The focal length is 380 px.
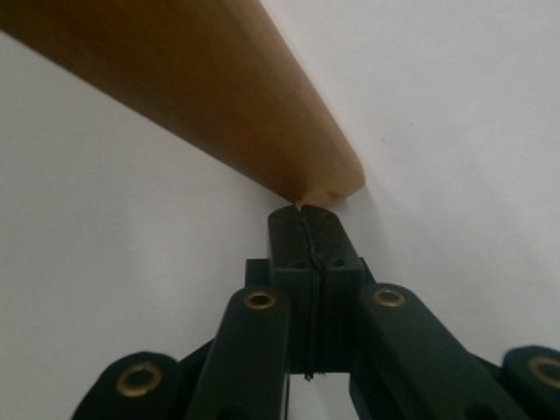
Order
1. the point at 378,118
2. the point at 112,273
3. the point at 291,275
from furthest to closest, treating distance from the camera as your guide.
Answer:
the point at 378,118 → the point at 112,273 → the point at 291,275

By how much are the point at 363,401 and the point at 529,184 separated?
110 mm

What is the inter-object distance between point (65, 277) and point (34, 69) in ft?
0.300

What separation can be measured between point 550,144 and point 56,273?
18.2cm

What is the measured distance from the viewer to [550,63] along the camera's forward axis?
0.515ft

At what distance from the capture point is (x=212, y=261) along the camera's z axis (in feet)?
0.414

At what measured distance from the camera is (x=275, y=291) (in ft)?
0.239

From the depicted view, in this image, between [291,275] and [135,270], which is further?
[135,270]

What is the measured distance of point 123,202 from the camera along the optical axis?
13.3 centimetres

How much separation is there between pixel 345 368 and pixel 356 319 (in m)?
0.014

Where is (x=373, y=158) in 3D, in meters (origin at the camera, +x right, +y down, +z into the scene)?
(0.034, -0.019, 0.141)

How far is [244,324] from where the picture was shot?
0.209ft

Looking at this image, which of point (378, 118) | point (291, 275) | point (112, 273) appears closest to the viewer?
point (291, 275)

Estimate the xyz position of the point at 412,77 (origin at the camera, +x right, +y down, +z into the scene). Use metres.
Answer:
(0.053, -0.053, 0.154)

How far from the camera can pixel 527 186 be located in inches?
5.43

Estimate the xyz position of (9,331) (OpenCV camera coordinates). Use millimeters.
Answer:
(-86, 39, 117)

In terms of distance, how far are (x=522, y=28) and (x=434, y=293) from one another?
12.3 centimetres

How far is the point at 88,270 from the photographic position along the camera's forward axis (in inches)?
4.89

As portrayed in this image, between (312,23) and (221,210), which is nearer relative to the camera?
(221,210)

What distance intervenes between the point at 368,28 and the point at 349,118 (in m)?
0.046

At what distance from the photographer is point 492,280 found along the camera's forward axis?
0.126 m

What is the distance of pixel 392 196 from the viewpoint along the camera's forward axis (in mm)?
136

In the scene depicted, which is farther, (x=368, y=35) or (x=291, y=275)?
(x=368, y=35)
